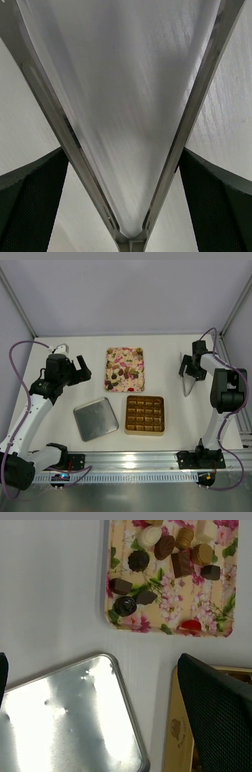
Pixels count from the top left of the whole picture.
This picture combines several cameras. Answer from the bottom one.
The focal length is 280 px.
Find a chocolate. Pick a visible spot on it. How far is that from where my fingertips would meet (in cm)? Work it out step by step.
Where the fingertips would meet: pixel (92, 662), depth: about 14.9 cm
Chocolate: pixel (165, 545), depth: about 38.3 cm
Ahead = object depth - fingertip depth = 38.3 - 14.9 = 23.4 cm
Right of the fingertips: about 9.5 cm
Down from the fingertips: about -13.1 cm
Straight-line distance = sqrt(ahead^2 + right^2 + down^2) = sqrt(23.4^2 + 9.5^2 + (-13.1)^2) = 28.5 cm
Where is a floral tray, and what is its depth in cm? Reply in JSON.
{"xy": [205, 608], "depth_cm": 42.2}
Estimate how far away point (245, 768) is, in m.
0.083
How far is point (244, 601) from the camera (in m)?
0.451
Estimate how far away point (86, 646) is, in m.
0.359
